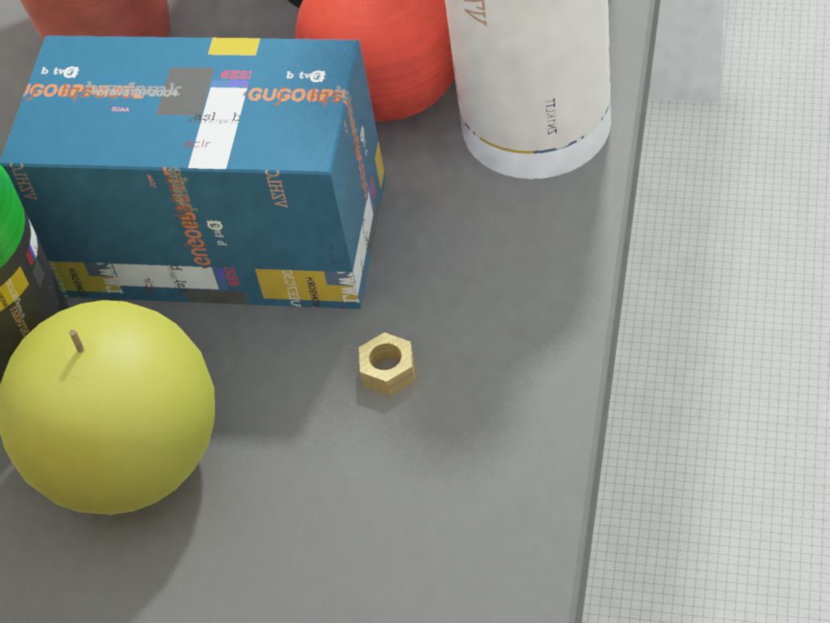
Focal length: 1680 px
Q1. Tell me the distance between the camera and the nut at pixel column 383, row 352.
A1. Approximately 0.628 m.

Q2. Tell me the distance between the camera and pixel column 814, row 260.
A2. Approximately 1.512 m.

Q3. Tell me the distance between the camera and pixel column 673, row 468.
A3. Approximately 1.399 m.

Q4. Tell me the distance between the camera and pixel column 142, row 396.
A4. Approximately 0.558 m.

Q5. Tell me the distance between the camera and the box at pixel column 201, row 169.
A5. Approximately 0.592 m.

Q6. Tell me the distance between the camera and pixel column 321, row 391.
A6. Approximately 0.626 m.

Q7. Depth to pixel column 698, row 97, please.
A7. Somewhere near 1.640 m.

